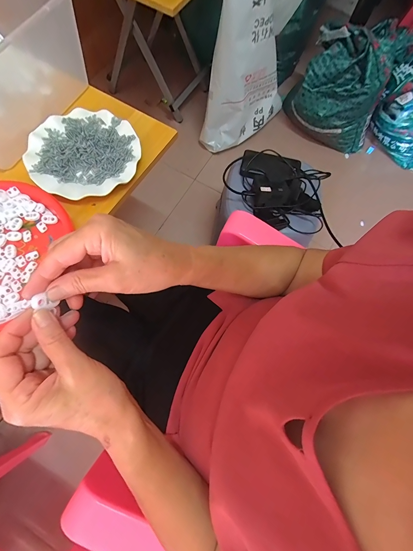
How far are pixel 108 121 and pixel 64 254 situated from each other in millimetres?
364

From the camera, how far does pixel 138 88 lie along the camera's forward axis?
3.292 feet

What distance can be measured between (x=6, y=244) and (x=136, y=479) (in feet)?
1.215

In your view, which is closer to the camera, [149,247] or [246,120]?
[149,247]

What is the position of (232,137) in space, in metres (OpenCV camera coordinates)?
(0.100, -0.524, 0.970)

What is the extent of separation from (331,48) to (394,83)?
0.243 meters

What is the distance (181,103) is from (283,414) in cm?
118.6

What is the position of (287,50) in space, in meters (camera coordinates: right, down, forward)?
(0.316, -0.881, 1.001)

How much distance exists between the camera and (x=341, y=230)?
4.535ft

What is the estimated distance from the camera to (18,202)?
0.402 metres

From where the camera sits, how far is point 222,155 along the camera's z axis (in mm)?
1018

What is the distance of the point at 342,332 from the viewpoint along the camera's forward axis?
0.716ft

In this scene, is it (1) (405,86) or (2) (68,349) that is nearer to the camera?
(2) (68,349)

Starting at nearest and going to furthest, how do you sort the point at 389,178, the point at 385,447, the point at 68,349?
the point at 385,447 < the point at 68,349 < the point at 389,178

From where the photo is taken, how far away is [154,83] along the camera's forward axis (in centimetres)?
95.8

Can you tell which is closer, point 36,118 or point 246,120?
point 36,118

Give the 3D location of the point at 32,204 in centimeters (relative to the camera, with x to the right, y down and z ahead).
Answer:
(-27.6, -11.2, 40.6)

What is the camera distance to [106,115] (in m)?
0.456

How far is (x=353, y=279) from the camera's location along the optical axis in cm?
24.0

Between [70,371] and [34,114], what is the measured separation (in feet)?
1.661

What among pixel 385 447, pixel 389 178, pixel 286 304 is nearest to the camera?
pixel 385 447

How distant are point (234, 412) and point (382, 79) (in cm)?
107.8

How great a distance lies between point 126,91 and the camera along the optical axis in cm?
102.9
